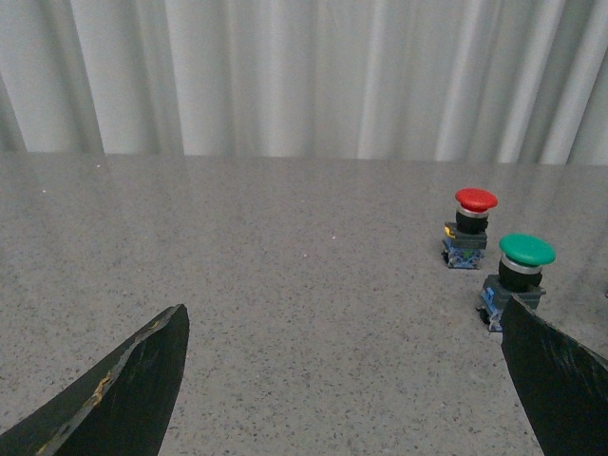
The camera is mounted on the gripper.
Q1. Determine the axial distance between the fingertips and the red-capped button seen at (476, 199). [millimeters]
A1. Approx. 243 millimetres

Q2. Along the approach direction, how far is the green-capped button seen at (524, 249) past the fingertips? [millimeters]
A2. Approx. 158 millimetres

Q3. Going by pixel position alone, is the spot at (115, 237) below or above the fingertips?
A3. Above

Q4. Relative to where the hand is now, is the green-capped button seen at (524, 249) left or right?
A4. Right

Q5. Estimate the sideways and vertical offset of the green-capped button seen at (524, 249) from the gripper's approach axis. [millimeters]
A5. Right 155 millimetres; down 80 millimetres

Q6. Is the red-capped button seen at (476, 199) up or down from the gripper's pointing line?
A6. Down

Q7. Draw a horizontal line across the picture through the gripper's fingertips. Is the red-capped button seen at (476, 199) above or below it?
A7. Above

